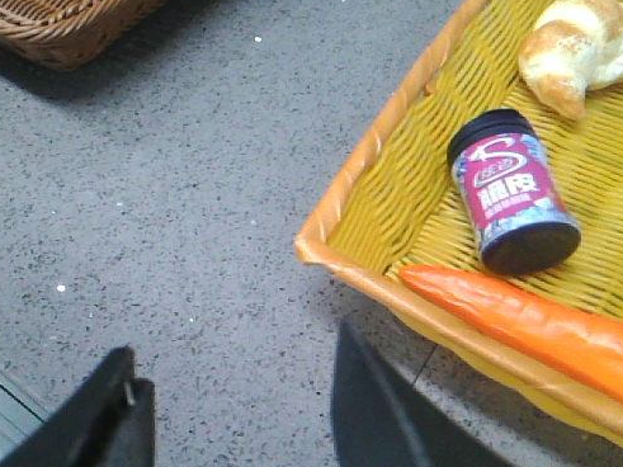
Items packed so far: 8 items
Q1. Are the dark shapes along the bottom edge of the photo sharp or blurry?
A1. Blurry and out of focus

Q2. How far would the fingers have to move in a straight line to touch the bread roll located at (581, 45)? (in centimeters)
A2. 36.8 cm

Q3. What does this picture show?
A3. A yellow basket on a speckled grey surface holds a carrot, a dark-lidded jar with a pink label and a bread roll, with part of a brown basket at the top left.

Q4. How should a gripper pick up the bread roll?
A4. Grip it gently around its middle so that it isn't squashed.

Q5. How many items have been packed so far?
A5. So far, 8 items have been packed.

